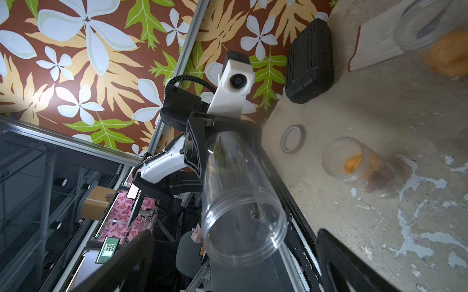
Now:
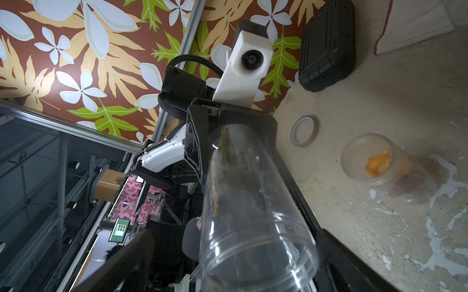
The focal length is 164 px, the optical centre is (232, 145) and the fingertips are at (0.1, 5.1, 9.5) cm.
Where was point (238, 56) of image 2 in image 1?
[227, 79]
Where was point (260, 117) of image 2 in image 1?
[247, 125]
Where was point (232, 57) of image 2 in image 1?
[223, 79]
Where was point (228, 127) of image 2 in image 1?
[221, 134]
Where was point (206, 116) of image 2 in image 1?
[202, 126]
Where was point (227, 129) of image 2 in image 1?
[220, 136]
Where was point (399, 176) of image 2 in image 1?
[371, 173]
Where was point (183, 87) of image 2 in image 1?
[182, 103]
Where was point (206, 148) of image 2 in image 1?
[203, 151]
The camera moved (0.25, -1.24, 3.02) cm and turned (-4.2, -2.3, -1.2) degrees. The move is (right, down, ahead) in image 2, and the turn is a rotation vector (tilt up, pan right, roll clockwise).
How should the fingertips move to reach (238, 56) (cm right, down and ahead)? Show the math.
In image 1: (227, 79)
Lens distortion: small
Corrected for the turn = (227, 79) rotated by (4.2, 2.3, 1.2) degrees = (235, 65)
Disparity in y = 65 - 56 = 9 px, too small to triangulate
Depth by eye: about 15.3 cm
Right of the camera: about 0.6 cm
Down from the camera: about -7.7 cm
From the fingertips = (right, down, depth) - fingertips = (0.6, -7.7, 15.3) - (0.1, 5.1, 9.5) = (0.5, -12.8, 5.8) cm
Would closing now pinch that exact spot? no
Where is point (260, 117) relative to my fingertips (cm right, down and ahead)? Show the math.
In image 1: (247, 125)
Lens distortion: small
Corrected for the turn = (247, 125) rotated by (4.2, 2.3, 1.2) degrees = (254, 113)
Disparity in x = 254 - 260 = -6 px, too small to triangulate
Depth by eye: about 19.6 cm
Right of the camera: about 3.3 cm
Down from the camera: about -3.1 cm
From the fingertips = (right, down, depth) - fingertips = (3.3, -3.1, 19.6) - (0.1, 5.1, 9.5) = (3.2, -8.2, 10.1) cm
Would closing now pinch that exact spot? no
